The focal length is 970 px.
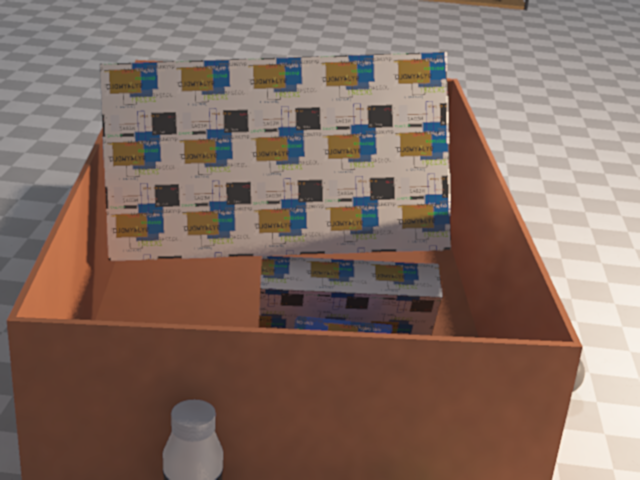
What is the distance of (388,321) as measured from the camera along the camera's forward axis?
36.21 inches

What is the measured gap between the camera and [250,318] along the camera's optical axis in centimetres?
99.5

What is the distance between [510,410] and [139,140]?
421 mm

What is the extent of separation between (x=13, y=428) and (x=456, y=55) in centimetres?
131.7

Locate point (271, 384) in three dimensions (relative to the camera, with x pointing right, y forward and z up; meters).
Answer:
(-0.035, 0.690, -0.103)

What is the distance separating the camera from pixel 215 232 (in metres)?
0.900

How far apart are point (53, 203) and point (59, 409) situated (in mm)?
556

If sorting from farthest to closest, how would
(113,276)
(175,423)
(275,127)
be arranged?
(113,276)
(275,127)
(175,423)

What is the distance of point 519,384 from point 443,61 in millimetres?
331

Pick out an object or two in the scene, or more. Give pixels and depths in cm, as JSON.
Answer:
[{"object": "bottle", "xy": [193, 444], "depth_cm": 66.5}]

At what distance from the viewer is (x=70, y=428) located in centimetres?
70.4

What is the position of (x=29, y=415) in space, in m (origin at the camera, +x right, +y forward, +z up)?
(-0.209, 0.698, -0.126)

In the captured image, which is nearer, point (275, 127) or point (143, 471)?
point (143, 471)

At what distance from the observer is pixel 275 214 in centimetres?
89.9

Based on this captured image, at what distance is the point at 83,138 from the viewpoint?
140.0 cm

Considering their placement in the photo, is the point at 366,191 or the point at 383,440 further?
the point at 366,191

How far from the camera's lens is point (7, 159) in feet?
4.317

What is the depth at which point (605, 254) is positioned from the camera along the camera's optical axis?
1.185m
